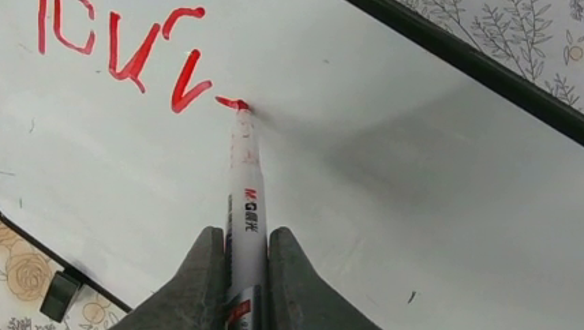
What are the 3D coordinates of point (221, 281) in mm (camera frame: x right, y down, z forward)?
(-13, 21, 107)

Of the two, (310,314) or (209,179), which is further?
(209,179)

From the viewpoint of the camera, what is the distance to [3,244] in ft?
1.064

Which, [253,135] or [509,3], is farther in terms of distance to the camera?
[509,3]

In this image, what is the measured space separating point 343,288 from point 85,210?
0.122m

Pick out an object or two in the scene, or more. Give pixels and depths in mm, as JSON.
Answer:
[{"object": "red marker", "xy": [246, 176], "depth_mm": 155}, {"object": "whiteboard", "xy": [486, 188], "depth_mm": 171}]

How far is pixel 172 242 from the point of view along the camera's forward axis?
248 millimetres

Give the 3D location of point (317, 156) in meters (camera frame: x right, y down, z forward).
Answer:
(0.008, -0.003, 0.189)

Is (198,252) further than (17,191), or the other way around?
(17,191)

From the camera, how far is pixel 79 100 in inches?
8.69

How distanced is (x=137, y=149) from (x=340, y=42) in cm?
10.0

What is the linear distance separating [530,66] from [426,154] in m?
0.191

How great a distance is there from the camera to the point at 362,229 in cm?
20.1

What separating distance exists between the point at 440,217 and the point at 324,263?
5.2 cm

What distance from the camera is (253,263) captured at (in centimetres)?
12.6

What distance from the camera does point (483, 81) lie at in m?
0.151

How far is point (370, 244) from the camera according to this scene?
20.3 centimetres

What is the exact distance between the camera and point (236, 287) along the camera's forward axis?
118mm
